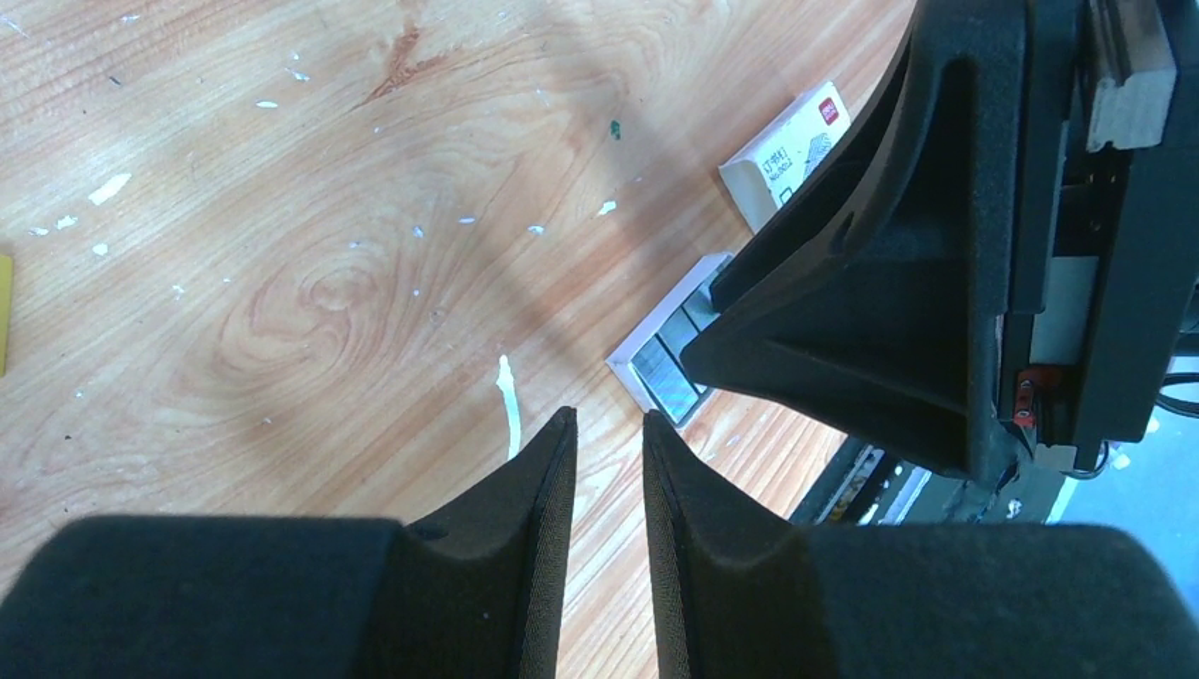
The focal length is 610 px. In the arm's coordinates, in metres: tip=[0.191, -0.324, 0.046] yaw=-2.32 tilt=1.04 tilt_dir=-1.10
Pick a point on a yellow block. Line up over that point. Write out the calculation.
Yellow block: at (6, 260)
Spot straight below the gripper: (542, 413)
Offset right in the image ≈ -0.121 m
Offset up in the image ≈ 0.031 m
Image right, in the arm's axes = (cos(yaw), sin(yaw)) = (cos(-2.32), sin(-2.32)) = (-0.681, -0.732)
Image up, in the arm's axes = (-sin(yaw), cos(yaw)) = (0.732, -0.681)
Move = offset right × image right + offset up × image up = -0.121 × (-0.681, -0.732) + 0.031 × (0.732, -0.681) = (0.105, 0.067) m
Goal = tip + move = (0.191, -0.324) + (0.105, 0.067) = (0.296, -0.257) m
Distance to move = √(0.105² + 0.067²) = 0.125 m
Lined up before moving (within 0.02 m)? 0.125 ≥ 0.02, so no
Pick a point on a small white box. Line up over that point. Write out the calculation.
Small white box: at (764, 173)
Spot straight below the gripper: (542, 413)
Offset right in the image ≈ 0.069 m
Offset up in the image ≈ 0.081 m
Image right, in the arm's axes = (cos(yaw), sin(yaw)) = (cos(-2.32), sin(-2.32)) = (-0.681, -0.732)
Image up, in the arm's axes = (-sin(yaw), cos(yaw)) = (0.732, -0.681)
Move = offset right × image right + offset up × image up = 0.069 × (-0.681, -0.732) + 0.081 × (0.732, -0.681) = (0.012, -0.106) m
Goal = tip + move = (0.191, -0.324) + (0.012, -0.106) = (0.203, -0.430) m
Distance to move = √(0.012² + (-0.106)²) = 0.107 m
Lined up before moving (within 0.02 m)? 0.107 ≥ 0.02, so no
